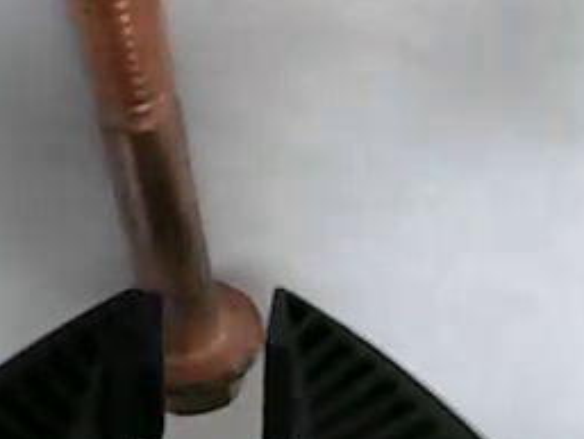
| far object pixel x=185, y=385 vs pixel x=126, y=358 | pixel x=185, y=385 |
| spatial distance pixel x=60, y=224 to pixel x=162, y=196 (inches) | 0.9 |
| pixel x=162, y=196 z-depth (inches) | 4.8 |
| lens-to-pixel x=235, y=185 distance (inches) | 5.4 |
| estimated 3D distance, pixel x=235, y=185 to pixel x=557, y=253 (inches) | 1.8 |
| camera depth of pixel x=60, y=224 (inches) | 5.5 |
